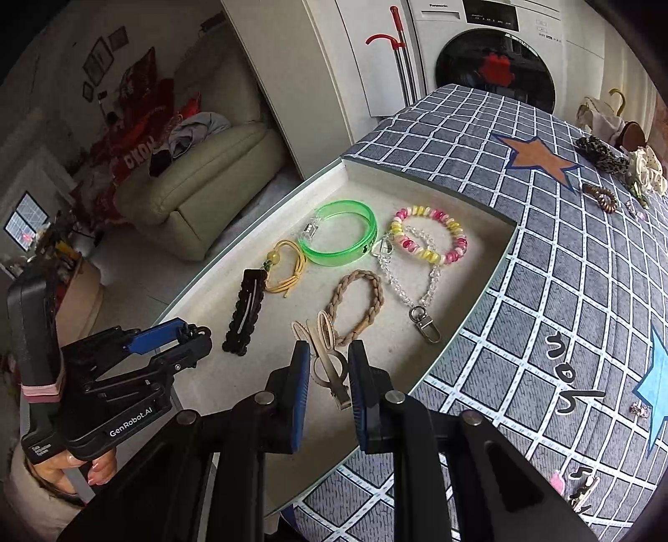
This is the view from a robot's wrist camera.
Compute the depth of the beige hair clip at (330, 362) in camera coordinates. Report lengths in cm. 12.5 centimeters.
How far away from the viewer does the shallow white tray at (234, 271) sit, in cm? 25.8 centimeters.
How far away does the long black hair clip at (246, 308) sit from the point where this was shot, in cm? 22.4 centimeters.
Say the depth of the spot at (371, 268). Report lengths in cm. 21.5 centimeters.
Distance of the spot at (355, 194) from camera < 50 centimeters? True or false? True.
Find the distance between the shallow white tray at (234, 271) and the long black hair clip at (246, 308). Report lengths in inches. 2.2 inches.
